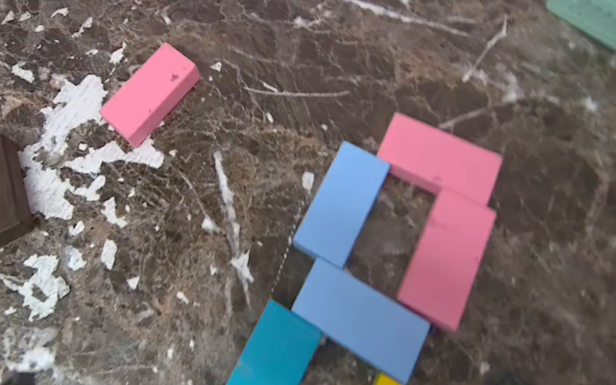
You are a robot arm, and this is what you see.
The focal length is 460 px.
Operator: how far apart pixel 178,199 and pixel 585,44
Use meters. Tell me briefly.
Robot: The direct distance between pixel 178,199 and pixel 585,44 works out to 0.264 m.
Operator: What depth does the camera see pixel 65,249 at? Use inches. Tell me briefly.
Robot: Pixel 65,249 sits 10.1 in from the camera.
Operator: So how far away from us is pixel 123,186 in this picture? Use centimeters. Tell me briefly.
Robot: Pixel 123,186 lies at roughly 26.8 cm from the camera.
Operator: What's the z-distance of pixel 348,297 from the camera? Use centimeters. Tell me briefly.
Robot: The distance from the camera to pixel 348,297 is 23.5 cm.
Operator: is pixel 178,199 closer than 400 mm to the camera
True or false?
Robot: true
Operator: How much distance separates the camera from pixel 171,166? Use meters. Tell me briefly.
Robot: Measured from the camera, pixel 171,166 is 0.272 m away.
